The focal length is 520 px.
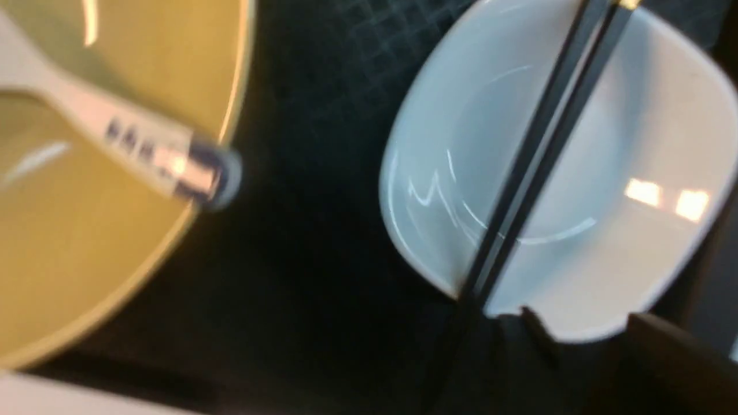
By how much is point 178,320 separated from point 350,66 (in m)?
0.138

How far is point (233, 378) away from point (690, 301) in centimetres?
20.5

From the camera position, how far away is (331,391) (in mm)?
248

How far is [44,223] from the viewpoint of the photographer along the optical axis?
0.206 metres

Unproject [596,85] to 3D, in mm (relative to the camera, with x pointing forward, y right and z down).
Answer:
(212, 92, -49)

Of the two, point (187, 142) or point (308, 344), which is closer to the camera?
point (187, 142)

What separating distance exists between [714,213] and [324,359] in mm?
178

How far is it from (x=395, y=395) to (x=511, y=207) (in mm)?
105

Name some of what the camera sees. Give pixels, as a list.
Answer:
- chopsticks (536,155)

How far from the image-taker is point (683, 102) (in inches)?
8.06

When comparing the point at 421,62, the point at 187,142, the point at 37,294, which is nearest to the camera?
the point at 187,142

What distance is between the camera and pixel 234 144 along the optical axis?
8.92 inches

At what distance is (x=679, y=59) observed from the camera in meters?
0.200

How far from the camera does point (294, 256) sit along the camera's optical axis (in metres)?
0.235

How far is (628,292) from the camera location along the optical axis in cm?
21.2

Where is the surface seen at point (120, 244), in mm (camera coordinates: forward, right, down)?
(184, -86, 13)

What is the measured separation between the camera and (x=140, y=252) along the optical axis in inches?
6.77
